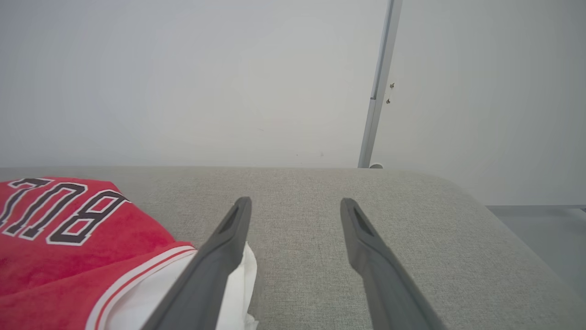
Looking through the camera, the spot at (507, 79) is about 0.555 m away.
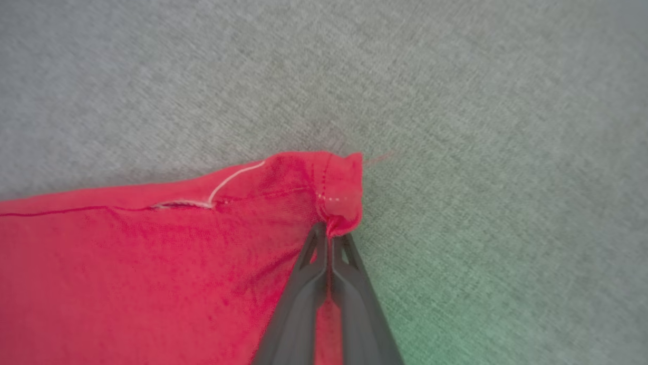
Looking through the camera, the spot at (223, 87) is about 0.103 m away.
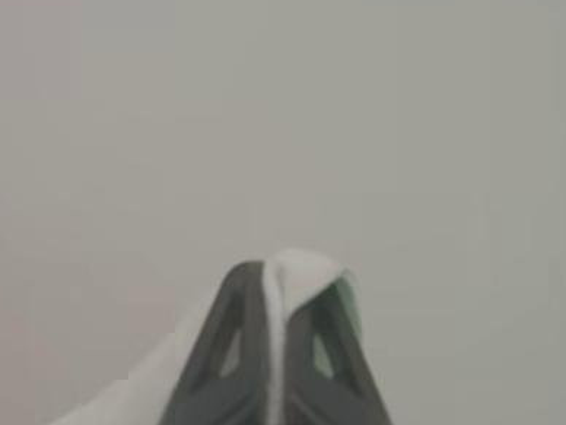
Looking through the camera, the spot at (48, 43) is about 0.396 m away.
